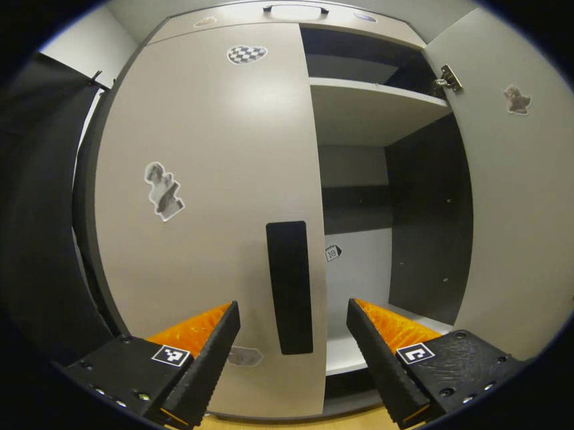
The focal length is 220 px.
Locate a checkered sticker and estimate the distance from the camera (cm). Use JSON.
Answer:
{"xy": [247, 54], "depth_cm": 19.5}

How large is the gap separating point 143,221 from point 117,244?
0.178ft

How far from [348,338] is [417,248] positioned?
0.882 feet

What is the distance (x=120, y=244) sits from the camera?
18.4 centimetres

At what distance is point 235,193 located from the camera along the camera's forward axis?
192 millimetres

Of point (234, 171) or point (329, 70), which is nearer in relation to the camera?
point (234, 171)

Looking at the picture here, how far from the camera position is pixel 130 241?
18.5cm

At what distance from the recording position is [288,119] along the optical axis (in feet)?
0.65

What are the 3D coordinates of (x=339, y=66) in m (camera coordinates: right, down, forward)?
(0.108, -0.365, 0.344)

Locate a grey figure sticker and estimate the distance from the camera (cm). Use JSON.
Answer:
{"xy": [163, 191], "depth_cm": 18.7}

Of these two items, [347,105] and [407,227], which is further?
[407,227]

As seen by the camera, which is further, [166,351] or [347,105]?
[347,105]

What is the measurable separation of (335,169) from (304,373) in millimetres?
483

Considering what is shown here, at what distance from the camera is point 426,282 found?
36.6 cm

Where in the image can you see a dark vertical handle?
(289, 287)

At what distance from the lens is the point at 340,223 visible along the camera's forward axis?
1.683 feet

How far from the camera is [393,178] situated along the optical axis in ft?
1.60

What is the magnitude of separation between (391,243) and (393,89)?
0.43 metres

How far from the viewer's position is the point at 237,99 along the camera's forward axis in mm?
194

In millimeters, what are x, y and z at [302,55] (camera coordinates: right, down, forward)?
(17, -236, 202)
